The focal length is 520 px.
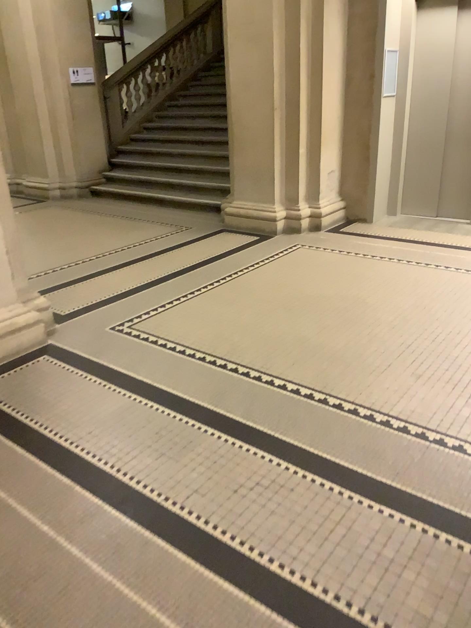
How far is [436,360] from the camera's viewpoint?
291 cm

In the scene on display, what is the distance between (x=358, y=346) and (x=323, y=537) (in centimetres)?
150

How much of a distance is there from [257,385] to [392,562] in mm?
1210

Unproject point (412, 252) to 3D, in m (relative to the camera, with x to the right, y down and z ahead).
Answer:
(1.65, -0.51, 4.86)

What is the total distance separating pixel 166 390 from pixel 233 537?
41.9 inches

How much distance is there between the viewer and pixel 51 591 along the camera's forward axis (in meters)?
1.66

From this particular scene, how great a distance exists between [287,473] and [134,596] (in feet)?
2.47

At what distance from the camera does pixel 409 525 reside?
1.83 metres

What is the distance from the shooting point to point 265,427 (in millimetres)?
2422

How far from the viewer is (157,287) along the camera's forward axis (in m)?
4.22

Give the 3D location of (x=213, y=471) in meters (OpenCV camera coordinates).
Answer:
(-0.09, 0.68, 2.15)

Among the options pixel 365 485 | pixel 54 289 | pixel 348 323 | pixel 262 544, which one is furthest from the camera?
pixel 54 289

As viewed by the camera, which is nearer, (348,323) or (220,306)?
(348,323)

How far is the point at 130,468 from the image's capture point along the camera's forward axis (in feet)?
7.17

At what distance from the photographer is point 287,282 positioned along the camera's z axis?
420 centimetres

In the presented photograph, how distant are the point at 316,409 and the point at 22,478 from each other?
53.0 inches

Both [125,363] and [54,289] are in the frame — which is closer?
[125,363]

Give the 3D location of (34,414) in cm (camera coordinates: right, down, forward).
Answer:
(-99, 53, 260)

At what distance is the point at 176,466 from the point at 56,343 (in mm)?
1509

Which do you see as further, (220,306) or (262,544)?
(220,306)

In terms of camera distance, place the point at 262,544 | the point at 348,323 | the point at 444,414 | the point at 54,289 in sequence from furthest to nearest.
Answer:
the point at 54,289 > the point at 348,323 > the point at 444,414 > the point at 262,544

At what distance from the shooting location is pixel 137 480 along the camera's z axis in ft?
6.93

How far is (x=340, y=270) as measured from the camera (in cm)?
446
